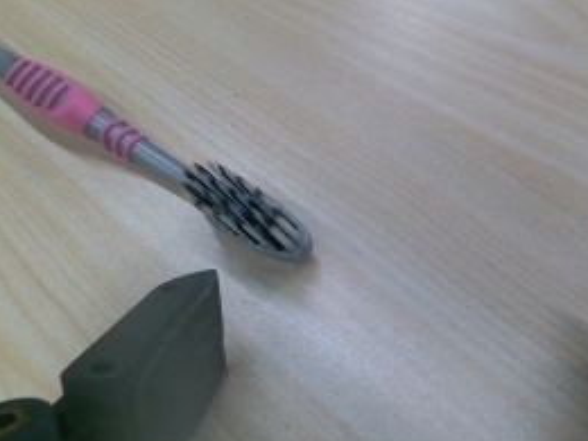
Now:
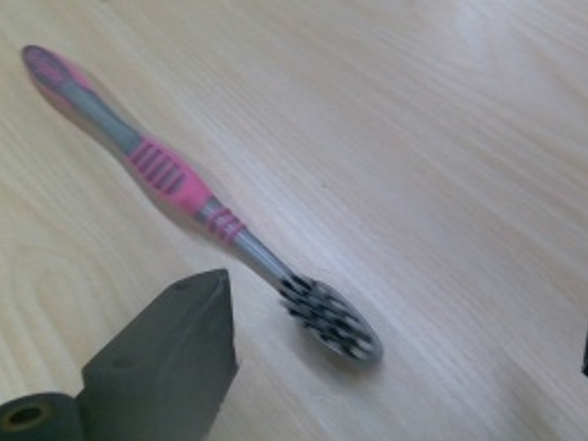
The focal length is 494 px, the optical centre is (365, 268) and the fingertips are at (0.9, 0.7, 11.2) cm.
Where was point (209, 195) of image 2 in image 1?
[98, 106]
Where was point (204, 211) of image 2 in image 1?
[95, 123]
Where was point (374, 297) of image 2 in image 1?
[297, 194]
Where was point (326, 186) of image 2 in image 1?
[238, 95]
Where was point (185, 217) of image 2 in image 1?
[74, 135]
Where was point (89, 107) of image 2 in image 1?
out of view
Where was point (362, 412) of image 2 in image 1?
[297, 313]
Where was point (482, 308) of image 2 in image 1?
[420, 193]
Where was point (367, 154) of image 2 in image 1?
[279, 60]
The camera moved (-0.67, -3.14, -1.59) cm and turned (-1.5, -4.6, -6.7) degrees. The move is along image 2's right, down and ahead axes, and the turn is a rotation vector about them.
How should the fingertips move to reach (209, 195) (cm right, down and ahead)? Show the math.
Same point in image 1: (98, 106)
Lens distortion: small
Without the rotation = (98, 106) rotated by (1.5, 4.6, 6.7) degrees = (165, 71)
Disparity in y = 71 − 195 = -124 px
Pixels from centre = 71 − 268 = -197 px
Depth = (focal length × move down − pixels from centre × move ahead) / disparity = (494 × (-3.14) − (-197) × (-1.59)) / (-124) = (-1551.16 − 313.23) / (-124) = -1864.39 / (-124) = 15.0 cm
Right of the camera = (x − centre x) × depth / focal length = (209 − 365) × 15.0 / 494 = -4.7 cm
Down from the camera = (y − centre y) × depth / focal length = (195 − 268) × 15.0 / 494 = -2.2 cm
From the fingertips = (right, down, depth) − fingertips = (-4.7, -2.2, 15.0) − (0.9, 0.7, 11.2) = (-5.6, -2.9, 3.8) cm
Would closing now pinch that exact spot? no
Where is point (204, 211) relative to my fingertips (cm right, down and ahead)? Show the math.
Same point in image 1: (95, 123)
Lens distortion: small
Without the rotation = (95, 123) rotated by (1.5, 4.6, 6.7) degrees = (161, 87)
Disparity in y = 87 − 211 = -124 px
Pixels from centre = 87 − 268 = -181 px
Depth = (focal length × move down − pixels from centre × move ahead) / disparity = (494 × (-3.14) − (-181) × (-1.59)) / (-124) = (-1551.16 − 287.79) / (-124) = -1838.95 / (-124) = 14.8 cm
Right of the camera = (x − centre x) × depth / focal length = (204 − 365) × 14.8 / 494 = -4.8 cm
Down from the camera = (y − centre y) × depth / focal length = (211 − 268) × 14.8 / 494 = -1.7 cm
From the fingertips = (right, down, depth) − fingertips = (-4.8, -1.7, 14.8) − (0.9, 0.7, 11.2) = (-5.7, -2.4, 3.6) cm
Would closing now pinch that exact spot? no
